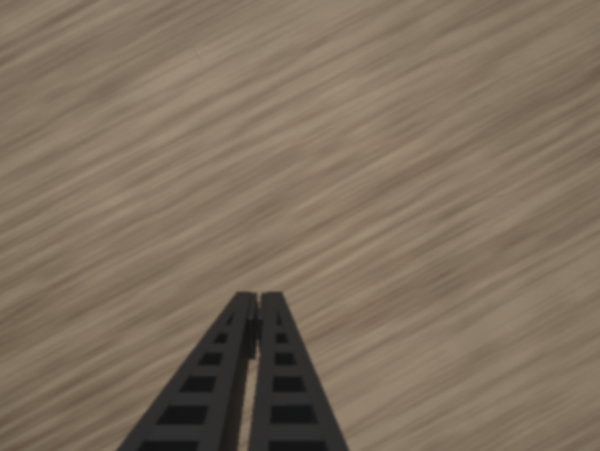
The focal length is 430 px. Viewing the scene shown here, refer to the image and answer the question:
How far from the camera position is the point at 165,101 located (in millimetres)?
220

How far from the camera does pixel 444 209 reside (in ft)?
0.732

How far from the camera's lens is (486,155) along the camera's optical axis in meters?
0.226

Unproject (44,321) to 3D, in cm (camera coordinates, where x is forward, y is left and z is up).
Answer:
(21.1, 12.9, -4.9)

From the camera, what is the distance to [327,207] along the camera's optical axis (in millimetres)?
221

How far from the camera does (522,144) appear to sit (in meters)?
0.227

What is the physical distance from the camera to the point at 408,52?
227mm

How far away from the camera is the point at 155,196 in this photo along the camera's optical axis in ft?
0.712

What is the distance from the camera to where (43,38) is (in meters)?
0.219

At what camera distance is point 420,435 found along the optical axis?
21.6 cm
